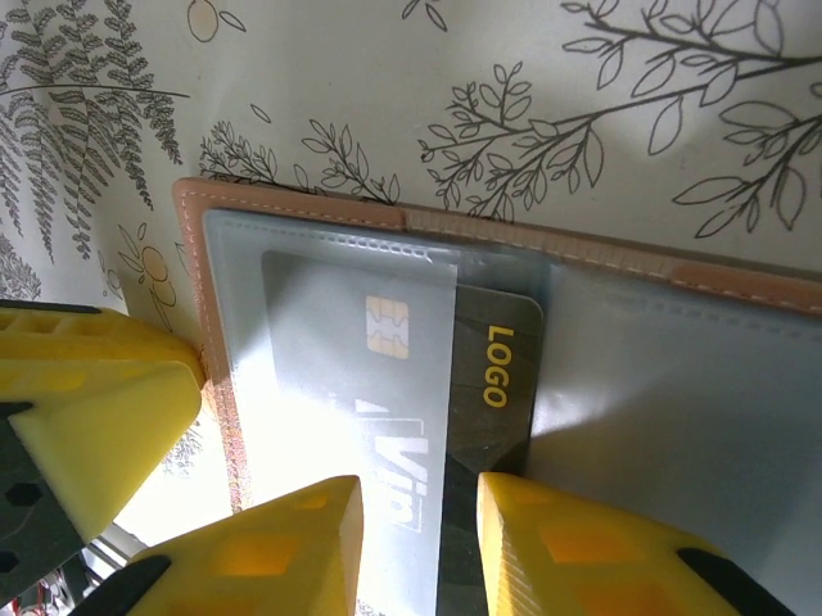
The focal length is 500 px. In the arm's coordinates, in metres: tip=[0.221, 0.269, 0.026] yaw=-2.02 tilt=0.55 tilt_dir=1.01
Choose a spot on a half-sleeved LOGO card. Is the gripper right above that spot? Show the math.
Half-sleeved LOGO card: pixel (495, 386)
Spot straight below the gripper: (444, 469)
Error right in the image ≈ 0.009 m
Error up in the image ≈ 0.022 m
Image right, in the arm's axes = (cos(yaw), sin(yaw)) = (cos(-2.02), sin(-2.02)) = (-0.434, -0.901)
Image up, in the arm's axes = (-sin(yaw), cos(yaw)) = (0.901, -0.434)
Move = error right · image right + error up · image up = 0.009 · (-0.434, -0.901) + 0.022 · (0.901, -0.434) = (0.016, -0.018) m
Target = tip + move = (0.221, 0.269) + (0.016, -0.018) = (0.237, 0.251) m
Distance to move = √(0.016² + (-0.018)²) = 0.024 m
Lined up (within 0.02 m)? 0.024 ≥ 0.02, so no
